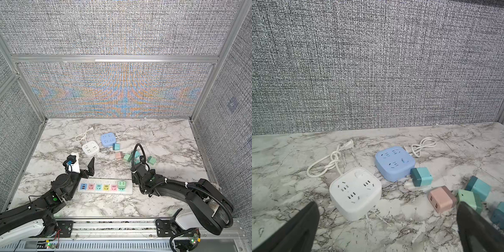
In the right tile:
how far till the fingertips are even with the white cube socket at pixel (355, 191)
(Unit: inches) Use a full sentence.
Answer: In the pointing direction, the distance still to close between the jaws and the white cube socket at pixel (355, 191) is 6.1 in.
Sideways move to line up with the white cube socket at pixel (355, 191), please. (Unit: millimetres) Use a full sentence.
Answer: Measured sideways from the fingers, the position of the white cube socket at pixel (355, 191) is 64 mm left.
